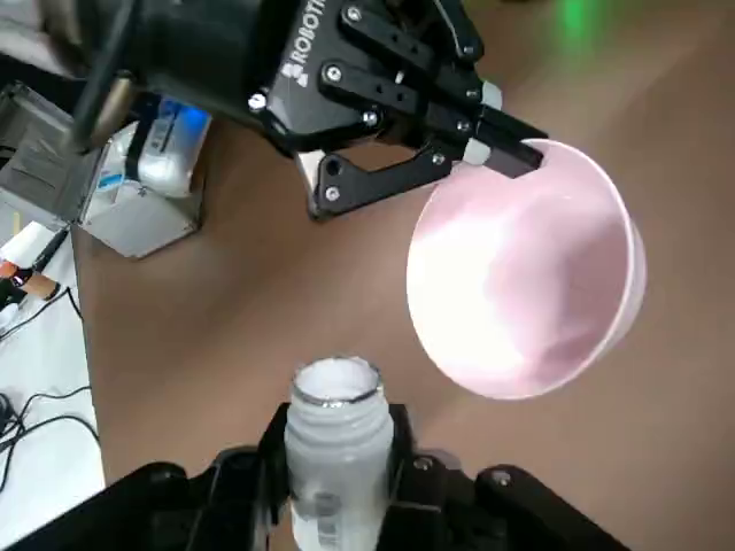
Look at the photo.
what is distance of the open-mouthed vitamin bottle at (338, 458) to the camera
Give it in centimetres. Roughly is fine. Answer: approx. 12 centimetres
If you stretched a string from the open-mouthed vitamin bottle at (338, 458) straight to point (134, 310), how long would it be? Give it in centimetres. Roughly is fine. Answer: approx. 74 centimetres
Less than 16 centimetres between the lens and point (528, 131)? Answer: no
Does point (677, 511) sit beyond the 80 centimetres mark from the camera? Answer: no
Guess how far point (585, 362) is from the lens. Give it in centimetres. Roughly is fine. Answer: approx. 23 centimetres
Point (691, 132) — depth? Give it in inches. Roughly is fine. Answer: approx. 19 inches
